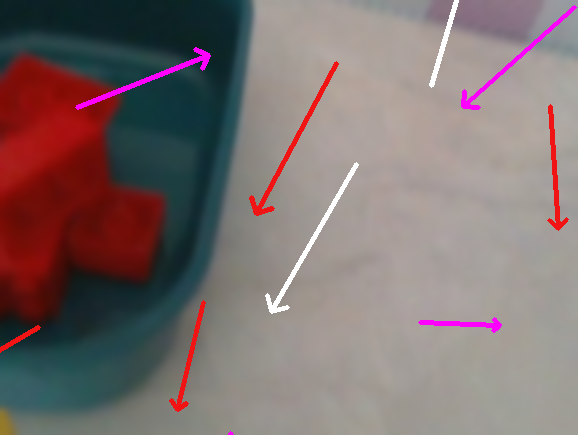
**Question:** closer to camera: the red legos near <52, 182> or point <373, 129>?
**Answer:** the red legos near <52, 182>

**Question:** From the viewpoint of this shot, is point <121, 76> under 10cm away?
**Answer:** no

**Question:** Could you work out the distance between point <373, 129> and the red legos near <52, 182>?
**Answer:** 20.0cm

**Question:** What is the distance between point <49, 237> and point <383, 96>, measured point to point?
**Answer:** 23.3cm

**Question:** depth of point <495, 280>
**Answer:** 28.5cm

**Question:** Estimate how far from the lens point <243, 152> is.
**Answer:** 31.3cm

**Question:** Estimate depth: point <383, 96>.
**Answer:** 37.0cm

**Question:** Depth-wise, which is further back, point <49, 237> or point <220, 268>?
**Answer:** point <220, 268>

